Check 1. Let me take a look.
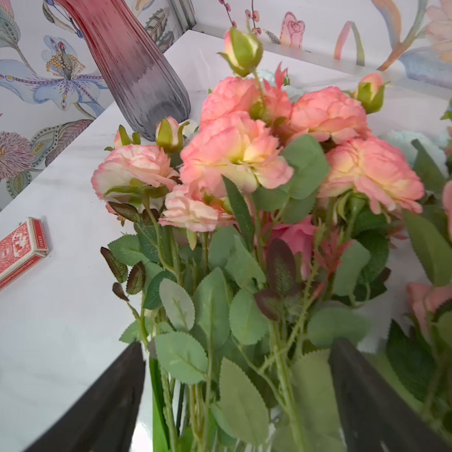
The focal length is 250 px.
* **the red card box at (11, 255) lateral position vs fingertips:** Left 12.6 inches.
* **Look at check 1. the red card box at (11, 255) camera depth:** 14.1 inches.
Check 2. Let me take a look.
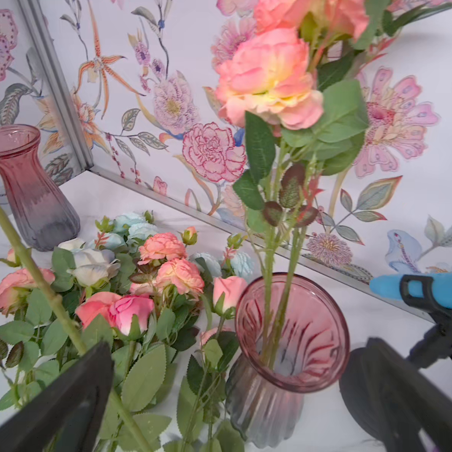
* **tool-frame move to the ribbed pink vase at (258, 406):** Right 0.8 inches, down 7.8 inches, forward 3.6 inches.
